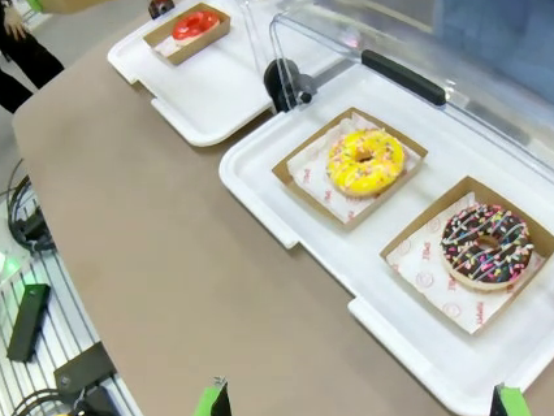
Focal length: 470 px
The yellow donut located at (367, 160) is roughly 90 millimetres across.
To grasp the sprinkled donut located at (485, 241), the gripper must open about 90 millimetres.
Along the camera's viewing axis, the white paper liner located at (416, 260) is 497 millimetres out.
